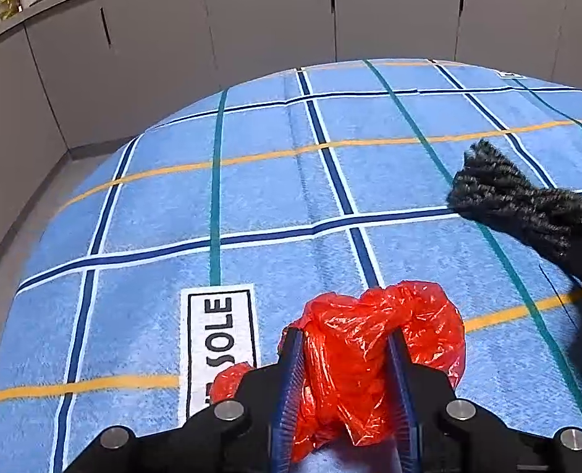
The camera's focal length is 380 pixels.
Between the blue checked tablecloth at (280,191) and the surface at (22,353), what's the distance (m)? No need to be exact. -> 0.19 m
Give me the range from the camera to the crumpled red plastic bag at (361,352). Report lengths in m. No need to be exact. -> 0.11 m
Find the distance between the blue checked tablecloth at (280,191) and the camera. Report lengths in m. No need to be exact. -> 0.24 m
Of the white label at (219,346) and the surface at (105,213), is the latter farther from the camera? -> Yes
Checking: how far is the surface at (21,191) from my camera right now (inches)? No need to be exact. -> 50 in
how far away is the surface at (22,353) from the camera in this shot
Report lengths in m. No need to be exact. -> 0.17 m
